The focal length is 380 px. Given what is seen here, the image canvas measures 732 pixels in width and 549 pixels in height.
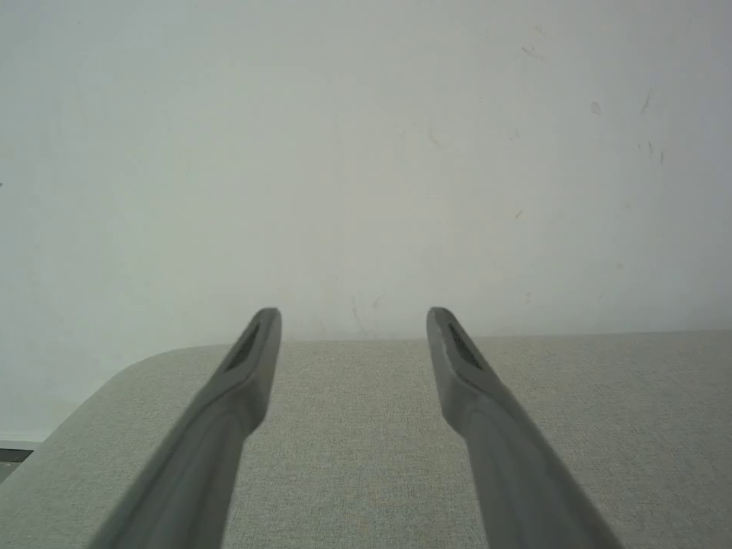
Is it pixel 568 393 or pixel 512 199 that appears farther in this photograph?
pixel 512 199

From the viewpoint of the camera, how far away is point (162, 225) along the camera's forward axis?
20.90 inches

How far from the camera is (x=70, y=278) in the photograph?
22.43 inches

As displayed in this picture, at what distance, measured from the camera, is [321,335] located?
60.9cm

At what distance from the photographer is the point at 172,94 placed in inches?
17.89

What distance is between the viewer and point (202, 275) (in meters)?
0.565

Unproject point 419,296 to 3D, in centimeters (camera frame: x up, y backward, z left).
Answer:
(-3.3, -56.7, -8.1)

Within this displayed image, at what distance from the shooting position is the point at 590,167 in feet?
1.545

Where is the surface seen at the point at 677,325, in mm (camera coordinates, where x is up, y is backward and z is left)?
(-80, -565, -481)

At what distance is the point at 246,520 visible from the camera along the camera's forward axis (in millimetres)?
252

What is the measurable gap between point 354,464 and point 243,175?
0.379 metres

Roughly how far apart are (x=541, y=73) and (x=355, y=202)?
0.272m

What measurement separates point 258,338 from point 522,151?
18.43 inches

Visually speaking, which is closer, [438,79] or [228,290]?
[438,79]

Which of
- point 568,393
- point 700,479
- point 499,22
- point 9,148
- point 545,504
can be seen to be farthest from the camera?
point 9,148

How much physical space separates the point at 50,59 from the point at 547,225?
677 millimetres

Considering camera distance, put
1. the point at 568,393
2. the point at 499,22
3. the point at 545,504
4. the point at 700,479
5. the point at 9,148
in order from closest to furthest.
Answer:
the point at 545,504 → the point at 700,479 → the point at 568,393 → the point at 499,22 → the point at 9,148

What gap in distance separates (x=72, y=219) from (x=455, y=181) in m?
0.543

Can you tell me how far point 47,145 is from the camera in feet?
1.590

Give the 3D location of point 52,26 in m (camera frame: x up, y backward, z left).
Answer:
(0.302, -0.426, 0.381)

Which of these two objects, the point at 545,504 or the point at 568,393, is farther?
the point at 568,393

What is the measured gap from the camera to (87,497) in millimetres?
290

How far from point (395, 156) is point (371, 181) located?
4.4cm
